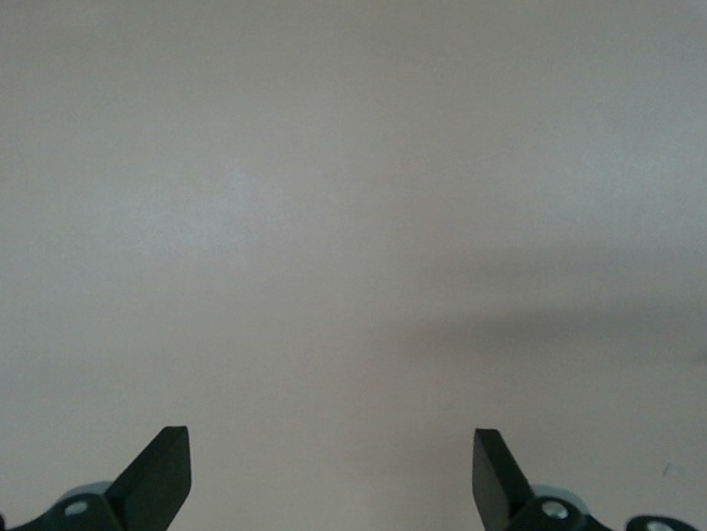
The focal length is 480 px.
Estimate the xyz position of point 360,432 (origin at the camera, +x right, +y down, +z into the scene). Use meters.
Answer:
(0.010, 0.222, 0.635)

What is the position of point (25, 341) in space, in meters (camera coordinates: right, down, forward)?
(-0.436, 0.101, 0.640)

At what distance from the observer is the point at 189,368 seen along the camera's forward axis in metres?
0.636

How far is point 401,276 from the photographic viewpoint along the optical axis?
0.620 metres

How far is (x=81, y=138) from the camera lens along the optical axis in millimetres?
620

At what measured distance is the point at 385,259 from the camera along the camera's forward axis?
2.032 ft

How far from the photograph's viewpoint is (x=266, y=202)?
61.8cm

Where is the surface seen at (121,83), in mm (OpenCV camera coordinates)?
(-294, -229, 614)

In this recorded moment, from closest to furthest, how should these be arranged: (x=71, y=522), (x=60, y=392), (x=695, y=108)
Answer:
1. (x=71, y=522)
2. (x=695, y=108)
3. (x=60, y=392)

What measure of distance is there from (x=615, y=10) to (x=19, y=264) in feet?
2.706

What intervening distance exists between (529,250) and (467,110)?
19.4 cm

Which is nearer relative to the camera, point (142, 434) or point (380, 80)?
point (380, 80)

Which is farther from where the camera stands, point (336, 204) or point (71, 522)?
point (336, 204)

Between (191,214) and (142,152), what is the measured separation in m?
0.100

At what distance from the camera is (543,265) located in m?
0.615

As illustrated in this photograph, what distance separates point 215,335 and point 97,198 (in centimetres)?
23.2

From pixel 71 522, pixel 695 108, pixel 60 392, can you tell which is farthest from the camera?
pixel 60 392

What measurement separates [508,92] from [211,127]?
0.376 m

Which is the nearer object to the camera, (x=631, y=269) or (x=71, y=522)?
(x=71, y=522)

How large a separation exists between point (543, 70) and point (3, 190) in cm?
70.6

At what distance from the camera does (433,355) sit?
0.626 meters

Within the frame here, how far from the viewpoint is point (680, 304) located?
61.2 cm

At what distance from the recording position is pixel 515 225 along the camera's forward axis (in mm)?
612
